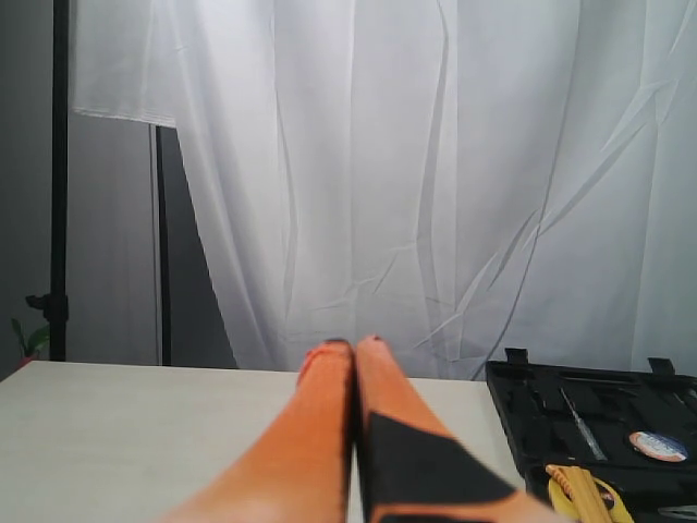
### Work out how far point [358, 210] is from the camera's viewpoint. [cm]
70.2 cm

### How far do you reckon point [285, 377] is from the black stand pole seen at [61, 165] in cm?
41.7 cm

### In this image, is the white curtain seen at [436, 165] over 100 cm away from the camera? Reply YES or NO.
NO

